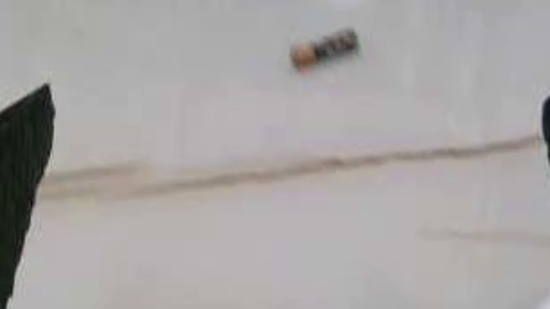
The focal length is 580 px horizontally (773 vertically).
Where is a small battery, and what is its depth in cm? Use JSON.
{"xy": [337, 44], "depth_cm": 36.8}
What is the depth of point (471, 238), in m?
0.260
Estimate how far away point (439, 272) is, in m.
0.251
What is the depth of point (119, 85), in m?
0.388
